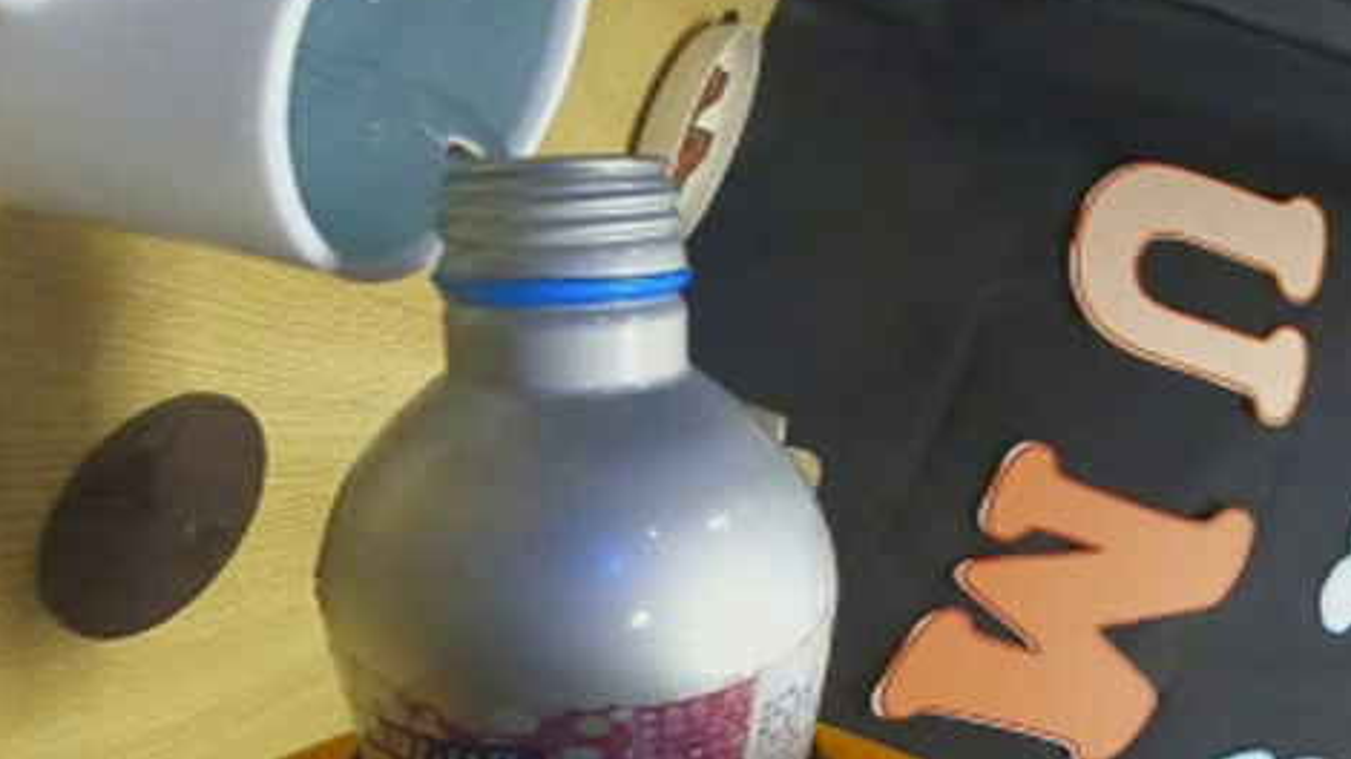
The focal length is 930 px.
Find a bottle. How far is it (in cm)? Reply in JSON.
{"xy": [573, 590], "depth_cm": 9.5}
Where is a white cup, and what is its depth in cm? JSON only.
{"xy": [176, 30], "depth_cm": 8.3}
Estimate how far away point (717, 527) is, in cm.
9.9
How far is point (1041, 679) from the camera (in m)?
0.78
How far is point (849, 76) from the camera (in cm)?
79.6
